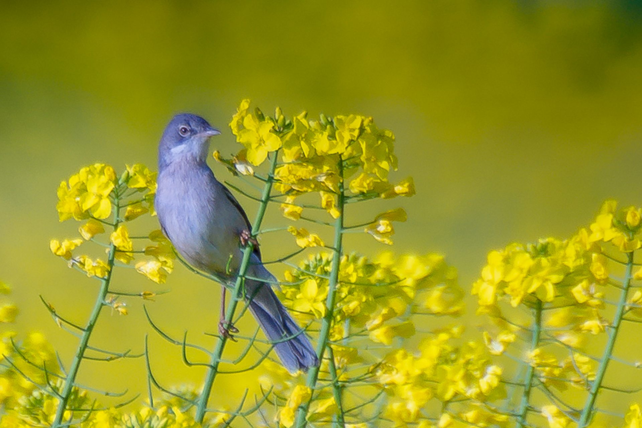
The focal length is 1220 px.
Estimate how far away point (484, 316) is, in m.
0.54
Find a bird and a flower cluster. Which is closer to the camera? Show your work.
Bird: pixel (219, 234), depth ≈ 62.7 cm
Flower cluster: pixel (321, 161), depth ≈ 49.7 cm
Compare the depths: 49.7 < 62.7
Answer: flower cluster
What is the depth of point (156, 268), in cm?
52.7
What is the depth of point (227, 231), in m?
0.63
